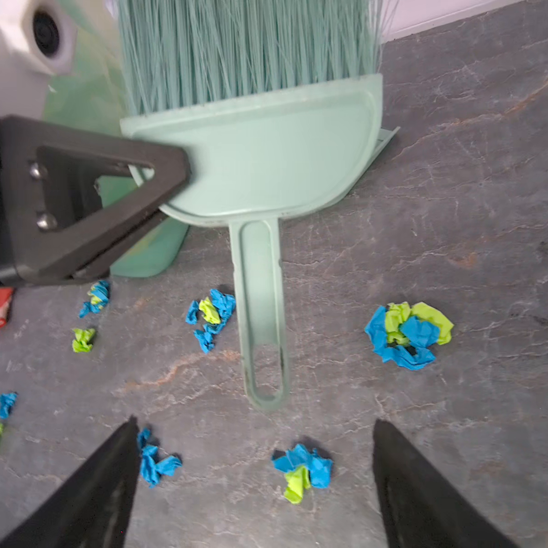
**quick depth q: does the brush at (x=253, y=142) need to go farther from the cam or closer to the cam to get to the paper scraps at (x=407, y=334)?**
farther

**Imagine someone sliding the brush at (x=253, y=142) over to the paper scraps at (x=407, y=334). Right or left, in the image?**
right

**Quick one: in the image, is the brush at (x=253, y=142) down or up from the paper scraps at (x=407, y=334)?**
up

